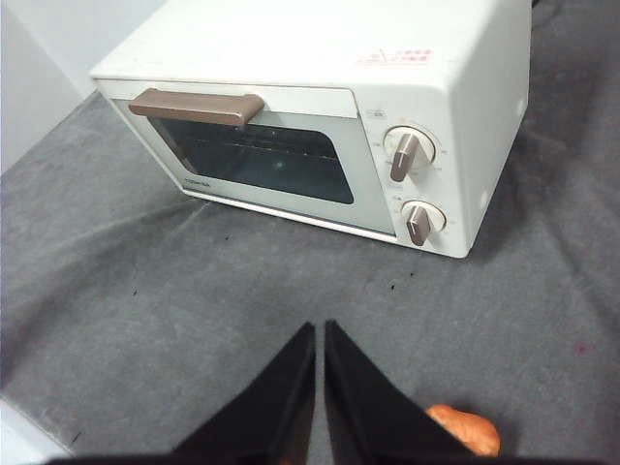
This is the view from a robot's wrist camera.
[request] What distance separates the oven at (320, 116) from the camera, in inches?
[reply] Maybe 12.4 inches.
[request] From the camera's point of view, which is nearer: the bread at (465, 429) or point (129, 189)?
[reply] The bread at (465, 429), by the look of it.
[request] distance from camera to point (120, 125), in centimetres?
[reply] Somewhere near 77.4 centimetres.
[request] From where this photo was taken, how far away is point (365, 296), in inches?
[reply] Close to 16.3 inches.
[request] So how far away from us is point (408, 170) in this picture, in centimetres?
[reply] The camera is 31.3 centimetres from point (408, 170).
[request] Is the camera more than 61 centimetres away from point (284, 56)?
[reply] No
